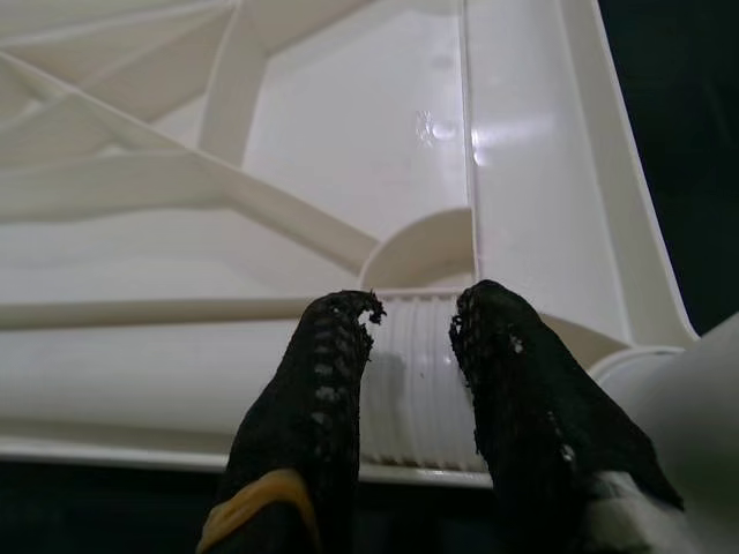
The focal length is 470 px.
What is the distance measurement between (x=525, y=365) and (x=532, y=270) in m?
0.074

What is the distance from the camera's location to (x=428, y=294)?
0.119 meters

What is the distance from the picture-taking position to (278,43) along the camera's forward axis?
0.777ft

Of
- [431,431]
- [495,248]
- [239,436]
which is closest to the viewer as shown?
[239,436]

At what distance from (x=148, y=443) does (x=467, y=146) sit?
142 mm

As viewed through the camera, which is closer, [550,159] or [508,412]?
[508,412]

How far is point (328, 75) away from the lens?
0.217m

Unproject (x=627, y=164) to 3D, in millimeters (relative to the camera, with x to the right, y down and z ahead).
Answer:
(78, -32, 141)

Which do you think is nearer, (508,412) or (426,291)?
(508,412)

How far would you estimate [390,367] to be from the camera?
10.7 centimetres

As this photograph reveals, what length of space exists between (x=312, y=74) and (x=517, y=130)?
106mm

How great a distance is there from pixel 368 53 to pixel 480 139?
0.284 feet

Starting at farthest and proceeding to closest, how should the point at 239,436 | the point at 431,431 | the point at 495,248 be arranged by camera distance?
the point at 495,248, the point at 431,431, the point at 239,436

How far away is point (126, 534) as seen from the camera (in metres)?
0.149

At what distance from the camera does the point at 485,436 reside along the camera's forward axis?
8.1cm

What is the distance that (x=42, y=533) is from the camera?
15.5cm

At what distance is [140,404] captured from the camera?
0.452 ft

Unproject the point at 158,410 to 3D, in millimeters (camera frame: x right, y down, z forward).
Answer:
(-61, 41, 135)

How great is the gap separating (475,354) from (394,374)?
0.082 ft

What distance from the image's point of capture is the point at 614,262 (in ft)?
0.439

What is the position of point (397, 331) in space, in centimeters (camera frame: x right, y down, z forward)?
(0.7, 1.5, 11.1)

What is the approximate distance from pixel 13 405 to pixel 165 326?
5.9cm
